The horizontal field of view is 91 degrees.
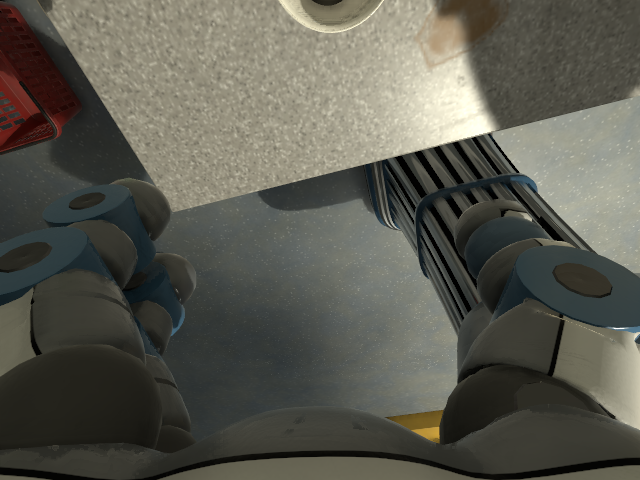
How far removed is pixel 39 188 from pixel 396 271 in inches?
69.47

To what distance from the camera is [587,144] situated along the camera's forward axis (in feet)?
4.355

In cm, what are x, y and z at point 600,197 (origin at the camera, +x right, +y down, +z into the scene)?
(130.8, -19.8, 147.8)

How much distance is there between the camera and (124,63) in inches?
13.42

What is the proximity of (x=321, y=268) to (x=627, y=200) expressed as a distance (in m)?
1.495

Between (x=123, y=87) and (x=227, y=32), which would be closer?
(x=227, y=32)

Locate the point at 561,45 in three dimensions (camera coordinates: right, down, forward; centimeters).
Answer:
(25.4, -20.5, 33.4)

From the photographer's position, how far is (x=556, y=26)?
324mm

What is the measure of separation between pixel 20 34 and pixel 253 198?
923mm

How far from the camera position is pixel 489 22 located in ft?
1.052

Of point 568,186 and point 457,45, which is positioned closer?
point 457,45

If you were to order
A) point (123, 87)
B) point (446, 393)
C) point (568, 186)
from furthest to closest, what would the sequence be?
1. point (446, 393)
2. point (568, 186)
3. point (123, 87)

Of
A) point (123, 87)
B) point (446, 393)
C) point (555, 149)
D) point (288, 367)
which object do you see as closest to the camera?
point (123, 87)

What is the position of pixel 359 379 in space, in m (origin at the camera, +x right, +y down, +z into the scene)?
(0.298, 1.053, 2.393)

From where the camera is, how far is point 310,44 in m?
0.332

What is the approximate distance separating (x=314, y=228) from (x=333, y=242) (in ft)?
0.427

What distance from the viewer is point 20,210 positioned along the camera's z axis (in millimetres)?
1499

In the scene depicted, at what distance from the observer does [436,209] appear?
2.684ft

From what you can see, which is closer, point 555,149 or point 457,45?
point 457,45

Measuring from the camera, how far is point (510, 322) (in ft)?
0.216

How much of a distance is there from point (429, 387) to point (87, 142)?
265.3 centimetres

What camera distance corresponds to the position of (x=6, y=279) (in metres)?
0.061

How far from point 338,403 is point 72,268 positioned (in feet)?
9.453
